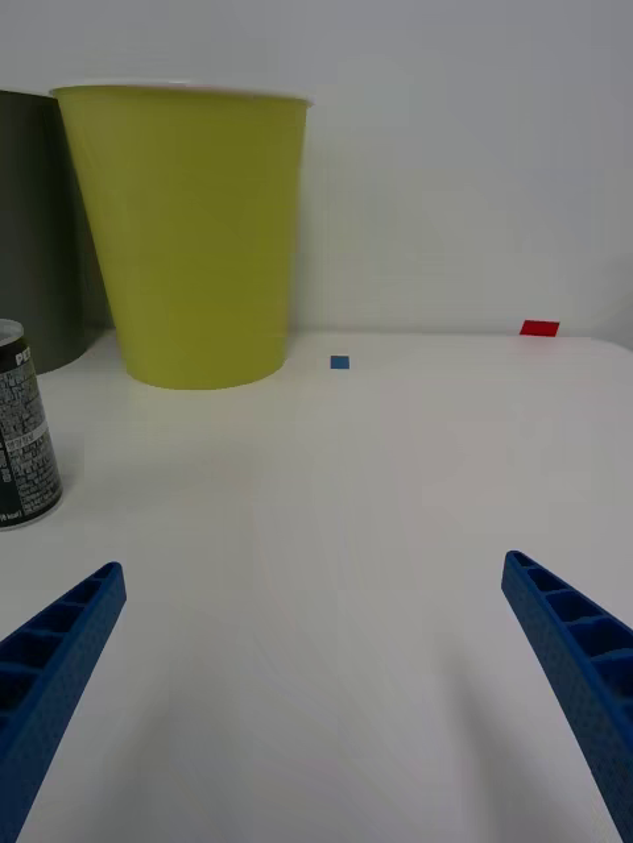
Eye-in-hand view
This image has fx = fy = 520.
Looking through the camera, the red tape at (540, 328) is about 62.5 cm away.
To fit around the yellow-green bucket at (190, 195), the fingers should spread 16.6 cm.
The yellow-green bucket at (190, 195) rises 22.2 cm from the table.
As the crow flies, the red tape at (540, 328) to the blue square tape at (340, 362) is 26.9 cm.
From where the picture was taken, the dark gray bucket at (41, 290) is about 45.5 cm away.
